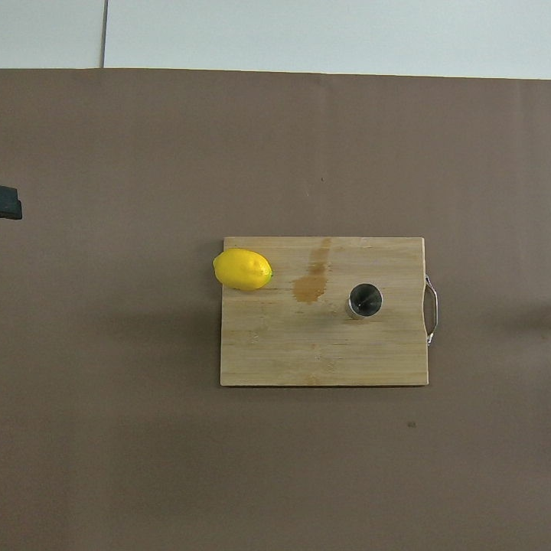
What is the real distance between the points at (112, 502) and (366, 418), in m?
0.422
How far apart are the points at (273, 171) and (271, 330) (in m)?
0.275
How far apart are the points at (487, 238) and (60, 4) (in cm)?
87.1
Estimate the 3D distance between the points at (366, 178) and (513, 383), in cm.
42.0
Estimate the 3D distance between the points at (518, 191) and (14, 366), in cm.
89.0
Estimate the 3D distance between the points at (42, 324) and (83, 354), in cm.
8.3
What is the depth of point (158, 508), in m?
0.824
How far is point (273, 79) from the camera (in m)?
0.928
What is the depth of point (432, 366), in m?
0.857
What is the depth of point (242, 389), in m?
0.849
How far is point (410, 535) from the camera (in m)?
0.824
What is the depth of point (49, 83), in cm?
92.9
